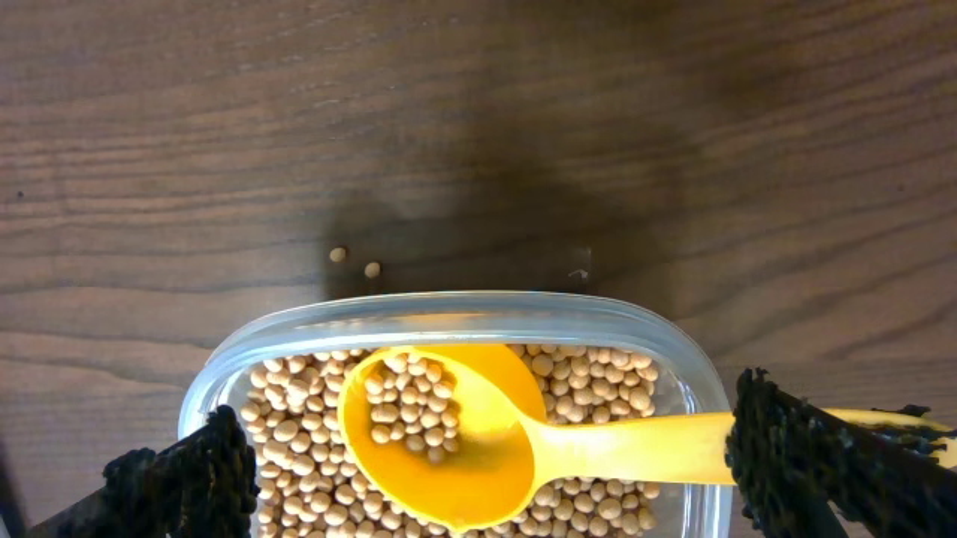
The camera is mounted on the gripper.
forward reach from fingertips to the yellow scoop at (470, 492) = 4.6 cm
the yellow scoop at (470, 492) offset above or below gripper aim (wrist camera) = down 6.7 cm
